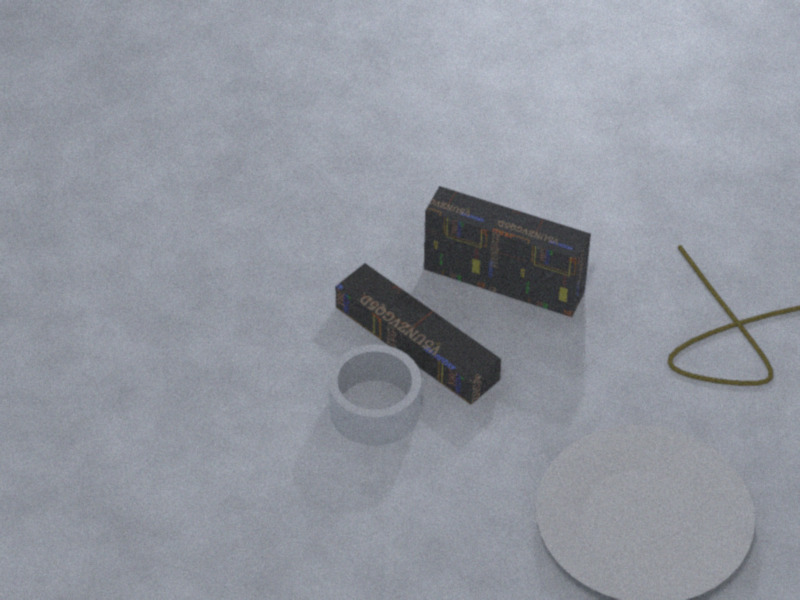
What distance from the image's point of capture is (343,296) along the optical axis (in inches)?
99.16

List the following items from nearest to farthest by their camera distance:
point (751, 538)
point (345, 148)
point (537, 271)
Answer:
point (751, 538) < point (537, 271) < point (345, 148)

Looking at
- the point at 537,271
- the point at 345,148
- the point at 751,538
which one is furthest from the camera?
the point at 345,148

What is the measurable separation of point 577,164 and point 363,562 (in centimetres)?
59.2

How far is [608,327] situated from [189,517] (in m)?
0.50

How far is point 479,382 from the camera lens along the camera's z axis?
244.5 centimetres

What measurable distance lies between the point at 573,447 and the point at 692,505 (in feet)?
0.43

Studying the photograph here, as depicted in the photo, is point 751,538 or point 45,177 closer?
point 751,538

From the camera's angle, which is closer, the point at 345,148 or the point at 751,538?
the point at 751,538

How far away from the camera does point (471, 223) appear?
8.195 feet

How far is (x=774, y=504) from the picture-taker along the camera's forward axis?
2.38m

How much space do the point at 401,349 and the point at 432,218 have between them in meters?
0.14

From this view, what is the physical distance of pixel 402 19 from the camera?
111.85 inches

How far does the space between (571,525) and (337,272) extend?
0.41 m

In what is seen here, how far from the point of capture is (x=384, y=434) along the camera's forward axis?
2414 mm

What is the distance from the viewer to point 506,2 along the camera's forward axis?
9.390 feet

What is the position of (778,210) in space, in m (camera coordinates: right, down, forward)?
(0.421, -0.099, 2.644)

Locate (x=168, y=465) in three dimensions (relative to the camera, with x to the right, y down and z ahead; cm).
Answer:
(-23.4, 16.8, 240.8)

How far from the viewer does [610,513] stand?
7.771 feet

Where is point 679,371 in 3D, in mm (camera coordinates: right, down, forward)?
(292, 75, 2486)

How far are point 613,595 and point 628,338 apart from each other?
13.37 inches

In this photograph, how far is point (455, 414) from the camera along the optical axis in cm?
245.3
